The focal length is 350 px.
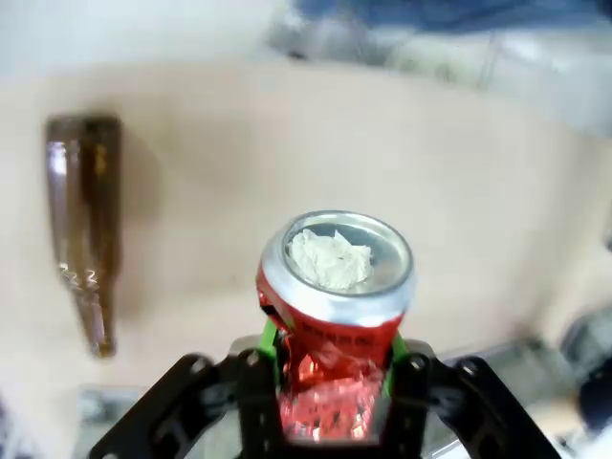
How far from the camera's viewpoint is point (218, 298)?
286 millimetres

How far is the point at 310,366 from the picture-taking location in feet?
0.387

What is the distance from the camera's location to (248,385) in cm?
9.6

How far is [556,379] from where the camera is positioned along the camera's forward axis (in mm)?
338

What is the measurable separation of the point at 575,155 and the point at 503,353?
0.272 metres

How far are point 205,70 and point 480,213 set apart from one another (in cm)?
26.6

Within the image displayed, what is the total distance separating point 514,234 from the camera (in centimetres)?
32.2

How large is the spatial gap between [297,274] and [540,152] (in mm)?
306

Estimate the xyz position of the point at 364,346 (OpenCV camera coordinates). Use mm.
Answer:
(19, 37, 109)

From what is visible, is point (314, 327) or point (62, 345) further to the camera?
point (62, 345)

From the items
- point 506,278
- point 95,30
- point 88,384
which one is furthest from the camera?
point 506,278

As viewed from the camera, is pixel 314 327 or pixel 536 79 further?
pixel 536 79

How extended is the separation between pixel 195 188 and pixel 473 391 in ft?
0.711

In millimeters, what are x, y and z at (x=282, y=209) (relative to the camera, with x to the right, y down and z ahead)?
(-18, -19, 262)

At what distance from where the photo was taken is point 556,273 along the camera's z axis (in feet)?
1.211

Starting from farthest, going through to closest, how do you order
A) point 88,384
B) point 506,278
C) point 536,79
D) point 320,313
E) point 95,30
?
point 506,278, point 88,384, point 536,79, point 95,30, point 320,313

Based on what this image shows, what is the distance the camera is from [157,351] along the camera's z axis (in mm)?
298

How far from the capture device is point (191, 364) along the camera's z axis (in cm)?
10.3

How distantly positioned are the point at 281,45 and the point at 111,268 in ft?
0.640

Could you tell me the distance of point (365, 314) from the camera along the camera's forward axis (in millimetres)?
104

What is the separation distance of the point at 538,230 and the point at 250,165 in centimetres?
31.6

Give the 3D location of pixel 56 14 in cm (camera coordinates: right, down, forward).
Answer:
(-17.6, -15.5, 16.2)
